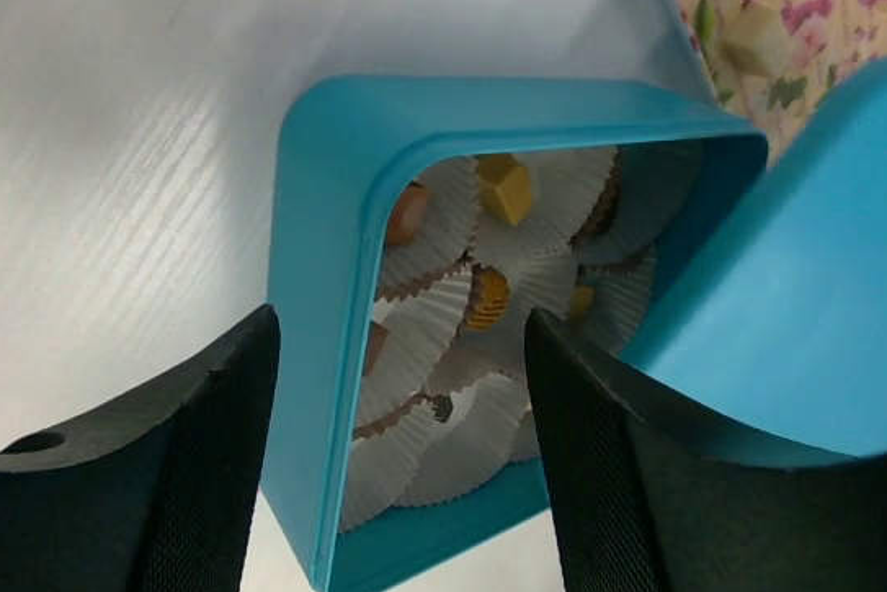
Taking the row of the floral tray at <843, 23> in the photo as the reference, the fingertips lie below it.
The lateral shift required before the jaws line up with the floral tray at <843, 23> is 0.24 m right.
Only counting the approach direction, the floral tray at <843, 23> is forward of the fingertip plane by 0.23 m.
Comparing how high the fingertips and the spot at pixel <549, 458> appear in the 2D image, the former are higher.
